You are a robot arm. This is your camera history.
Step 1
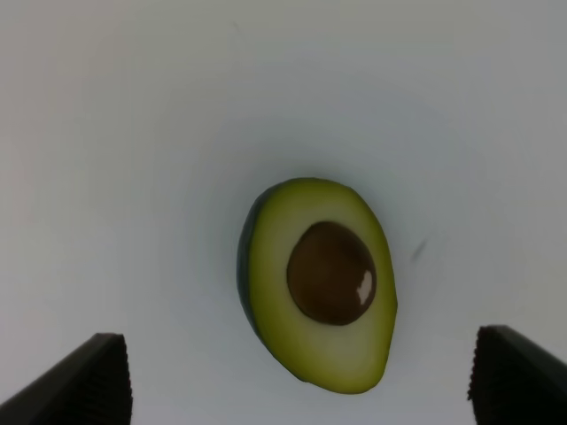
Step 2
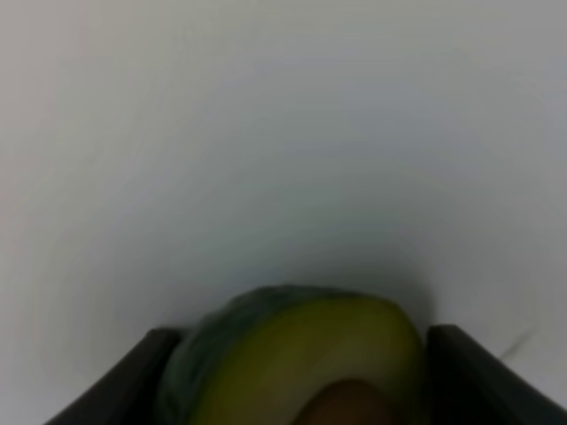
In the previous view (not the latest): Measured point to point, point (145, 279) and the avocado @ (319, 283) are 8.1cm apart.
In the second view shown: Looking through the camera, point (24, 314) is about 11.7cm away.
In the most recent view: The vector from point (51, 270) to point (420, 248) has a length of 8.1cm.
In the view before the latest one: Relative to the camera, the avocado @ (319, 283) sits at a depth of 19.6cm.
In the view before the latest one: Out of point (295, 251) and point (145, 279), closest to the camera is point (295, 251).
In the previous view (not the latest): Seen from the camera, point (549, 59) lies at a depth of 25.1cm.
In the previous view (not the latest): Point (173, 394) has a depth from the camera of 23.6cm.
